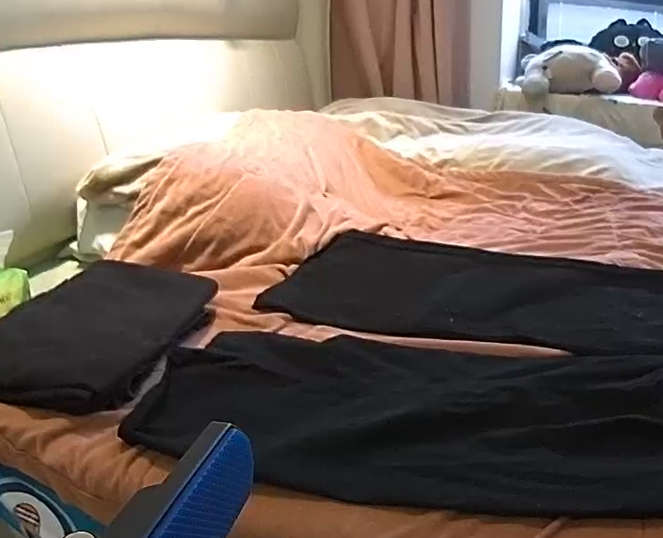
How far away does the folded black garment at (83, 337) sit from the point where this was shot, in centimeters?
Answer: ~56.0 cm.
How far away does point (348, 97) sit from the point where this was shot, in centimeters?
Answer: ~195.0 cm.
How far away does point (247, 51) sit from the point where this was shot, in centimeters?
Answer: ~152.9 cm.
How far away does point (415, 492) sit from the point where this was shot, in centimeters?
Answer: ~34.4 cm.
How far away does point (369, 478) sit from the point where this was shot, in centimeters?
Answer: ~36.6 cm.
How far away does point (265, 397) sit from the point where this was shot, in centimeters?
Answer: ~50.0 cm.
